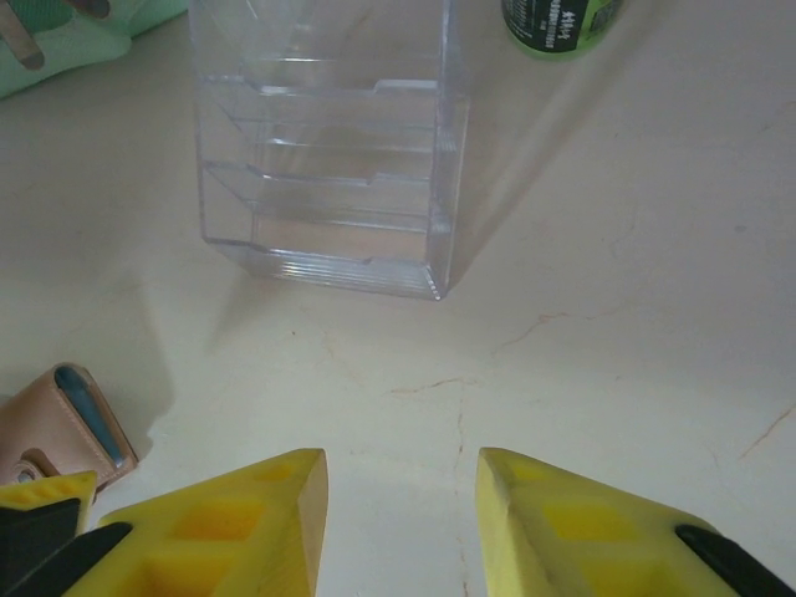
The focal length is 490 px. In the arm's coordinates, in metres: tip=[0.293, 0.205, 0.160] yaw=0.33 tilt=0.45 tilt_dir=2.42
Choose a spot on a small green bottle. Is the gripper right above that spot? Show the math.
Small green bottle: at (549, 27)
Going straight down, the gripper lands at: (472, 347)
Error right in the picture ≈ 0.030 m
Error up in the picture ≈ 0.129 m
Picture right, in the arm's axes = (cos(yaw), sin(yaw)) = (cos(0.33), sin(0.33)) = (0.946, 0.324)
Picture up, in the arm's axes = (-sin(yaw), cos(yaw)) = (-0.324, 0.946)
Move = error right · picture right + error up · picture up = 0.030 · (0.946, 0.324) + 0.129 · (-0.324, 0.946) = (-0.013, 0.132) m
Target = tip + move = (0.293, 0.205) + (-0.013, 0.132) = (0.280, 0.337) m
Length of the move = √((-0.013)² + 0.132²) = 0.133 m
Lined up (within 0.02 m)? 0.133 ≥ 0.02, so no
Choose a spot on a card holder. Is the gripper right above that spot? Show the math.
Card holder: at (59, 425)
Going straight down, the gripper lands at: (472, 347)
Error right in the picture ≈ -0.229 m
Error up in the picture ≈ -0.053 m
Picture right, in the arm's axes = (cos(yaw), sin(yaw)) = (cos(0.33), sin(0.33)) = (0.946, 0.324)
Picture up, in the arm's axes = (-sin(yaw), cos(yaw)) = (-0.324, 0.946)
Move = error right · picture right + error up · picture up = -0.229 · (0.946, 0.324) + (-0.053) · (-0.324, 0.946) = (-0.199, -0.124) m
Target = tip + move = (0.293, 0.205) + (-0.199, -0.124) = (0.094, 0.081) m
Length of the move = √((-0.199)² + (-0.124)²) = 0.234 m
Lined up (within 0.02 m)? 0.234 ≥ 0.02, so no
